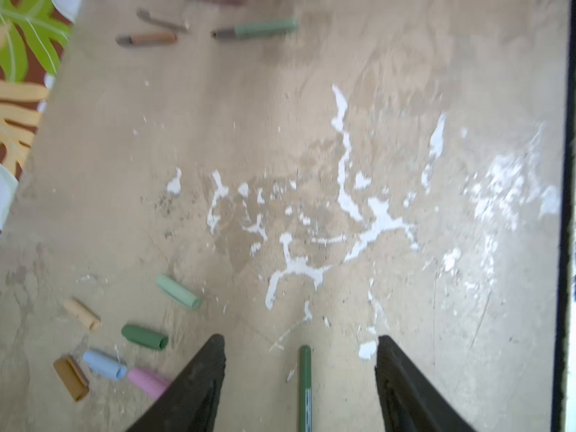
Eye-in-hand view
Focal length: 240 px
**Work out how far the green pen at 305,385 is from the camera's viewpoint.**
The distance from the camera to the green pen at 305,385 is 21.0 centimetres.

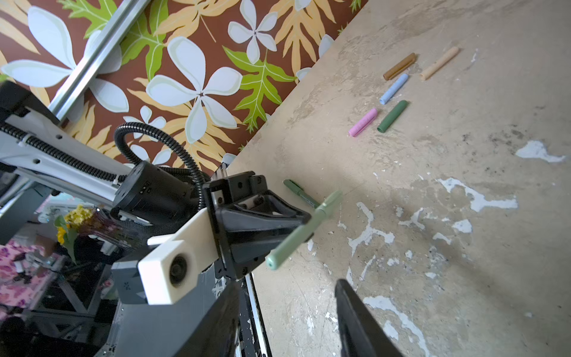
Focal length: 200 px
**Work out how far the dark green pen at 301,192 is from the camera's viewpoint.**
The distance from the camera to the dark green pen at 301,192 is 37.7 centimetres.

